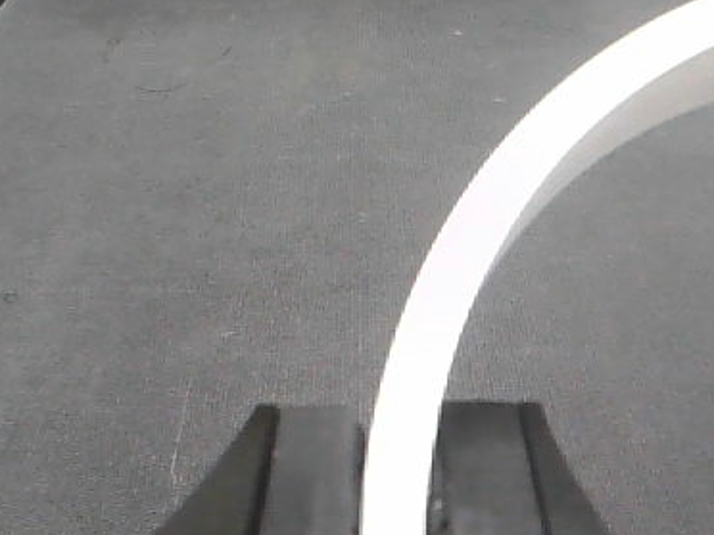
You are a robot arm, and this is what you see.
Identify the one closer to the camera: the PVC pipe located at (563,146) or the point at (657,480).
A: the PVC pipe located at (563,146)
B: the point at (657,480)
A
Check if the point at (423,58) is closer to camera than the point at (50,206).
A: Yes
B: No
B
Between the point at (684,436) and the point at (354,186), which is nearer the lens?
A: the point at (354,186)
B: the point at (684,436)
B
Does the point at (47,390) lie beyond 0.3 metres of the camera?
A: Yes
B: No
A
How far is the point at (210,54) from me, looking through this camera?
A: 0.07 metres
B: 0.77 metres
C: 0.16 metres
D: 0.35 metres
B
So how far is the PVC pipe located at (563,146) from the point at (50,206)?
A: 0.54 metres
B: 1.17 metres
C: 0.24 metres
D: 0.11 metres
A
